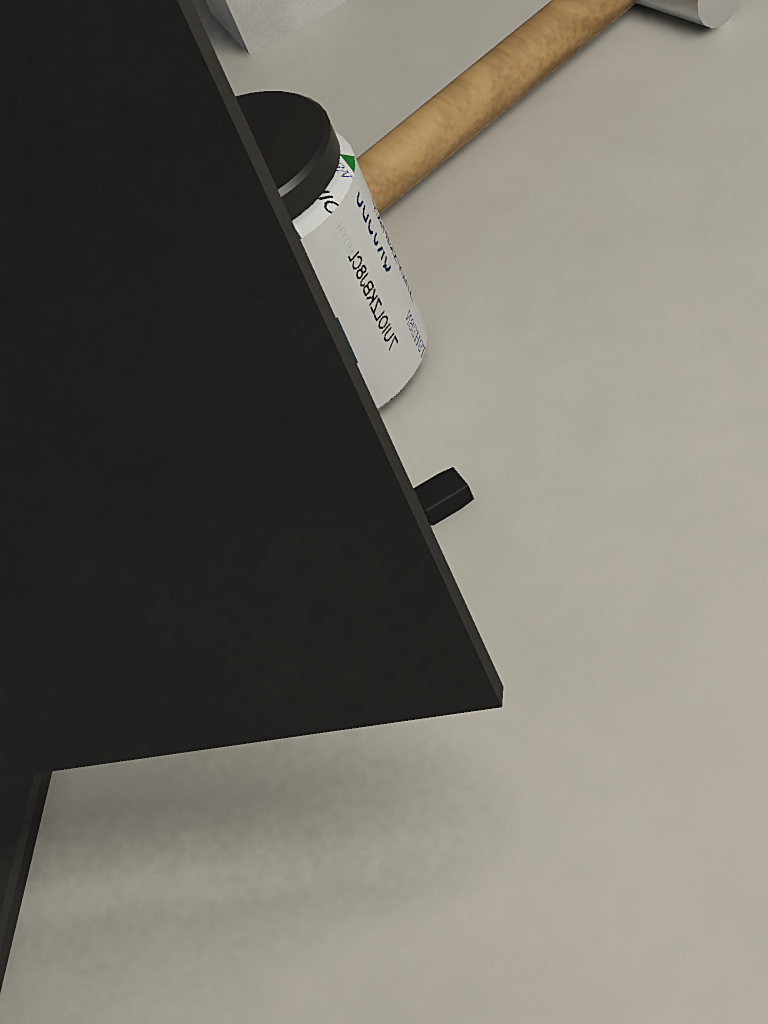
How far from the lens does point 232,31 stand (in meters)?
1.144

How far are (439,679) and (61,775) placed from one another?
0.206 meters

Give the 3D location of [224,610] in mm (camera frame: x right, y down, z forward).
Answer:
(-46, 29, 669)

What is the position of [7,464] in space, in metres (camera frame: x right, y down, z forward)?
(-0.103, -0.013, 0.633)

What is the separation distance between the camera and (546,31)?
1.022 metres

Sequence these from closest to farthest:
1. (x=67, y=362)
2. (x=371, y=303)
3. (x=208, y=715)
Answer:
(x=67, y=362) < (x=208, y=715) < (x=371, y=303)

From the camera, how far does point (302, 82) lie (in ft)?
3.615

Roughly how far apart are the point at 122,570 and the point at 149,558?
10 mm

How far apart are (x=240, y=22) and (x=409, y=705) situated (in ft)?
1.728

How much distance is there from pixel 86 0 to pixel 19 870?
369 millimetres

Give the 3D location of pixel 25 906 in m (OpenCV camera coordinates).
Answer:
(-0.124, 0.136, 0.796)

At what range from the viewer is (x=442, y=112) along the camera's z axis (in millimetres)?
1003

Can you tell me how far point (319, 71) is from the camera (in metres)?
1.104

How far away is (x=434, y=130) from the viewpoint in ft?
3.282

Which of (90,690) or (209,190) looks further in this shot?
(90,690)

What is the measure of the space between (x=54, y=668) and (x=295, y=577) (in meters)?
0.089

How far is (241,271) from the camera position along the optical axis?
22.66 inches

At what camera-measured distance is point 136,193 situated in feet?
1.839

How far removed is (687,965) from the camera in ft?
2.272

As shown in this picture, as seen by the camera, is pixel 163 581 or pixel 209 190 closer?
pixel 209 190

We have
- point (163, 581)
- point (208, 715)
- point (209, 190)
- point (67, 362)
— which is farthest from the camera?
point (208, 715)

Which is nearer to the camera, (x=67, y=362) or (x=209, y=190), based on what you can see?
(x=209, y=190)

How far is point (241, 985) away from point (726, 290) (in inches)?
13.25
